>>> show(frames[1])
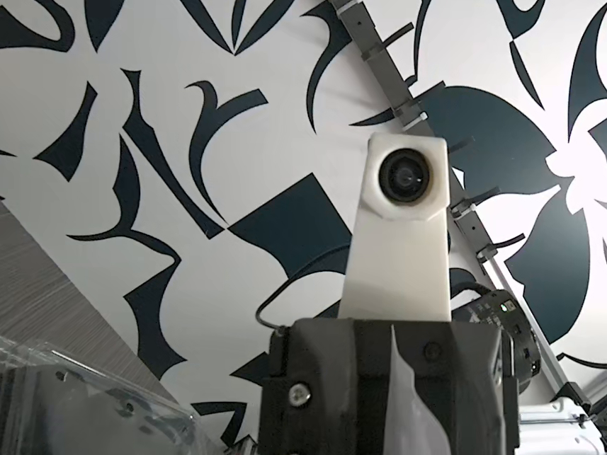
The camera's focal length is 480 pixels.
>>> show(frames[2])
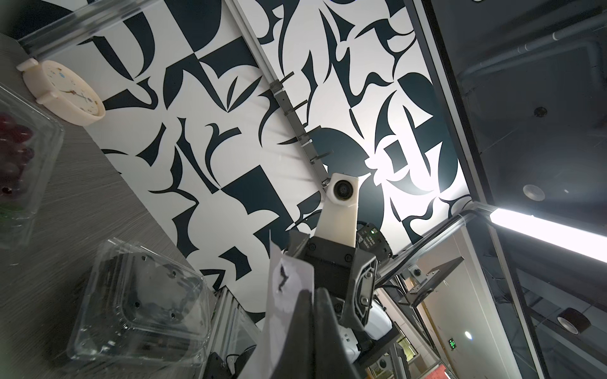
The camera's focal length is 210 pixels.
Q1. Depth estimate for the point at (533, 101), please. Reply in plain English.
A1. The depth is 78.6 inches.

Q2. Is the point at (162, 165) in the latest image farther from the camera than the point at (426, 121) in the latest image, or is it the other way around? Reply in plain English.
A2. The point at (426, 121) in the latest image.

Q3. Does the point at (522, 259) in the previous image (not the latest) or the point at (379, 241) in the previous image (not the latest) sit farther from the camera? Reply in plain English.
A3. The point at (522, 259) in the previous image (not the latest) is farther.

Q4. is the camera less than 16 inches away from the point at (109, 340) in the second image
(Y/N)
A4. Y.

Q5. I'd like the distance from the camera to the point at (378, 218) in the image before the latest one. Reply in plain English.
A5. It's 7.3 inches away.

